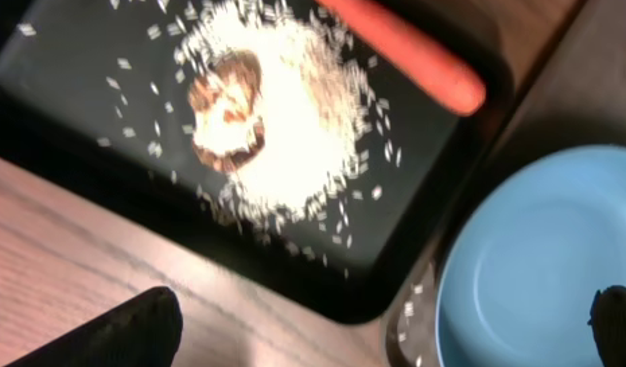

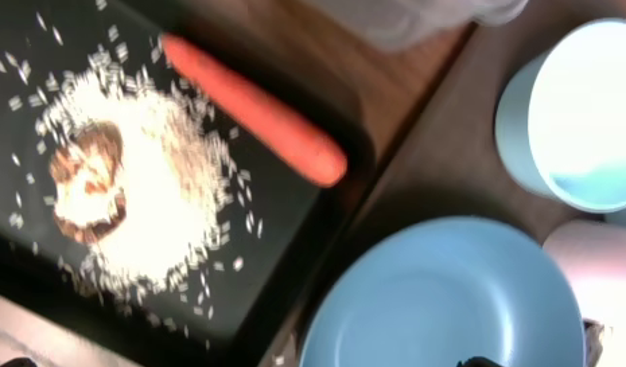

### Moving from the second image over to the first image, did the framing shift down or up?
down

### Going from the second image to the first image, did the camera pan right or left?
left

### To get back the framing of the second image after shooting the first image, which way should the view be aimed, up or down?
up

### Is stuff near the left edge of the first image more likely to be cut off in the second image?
yes

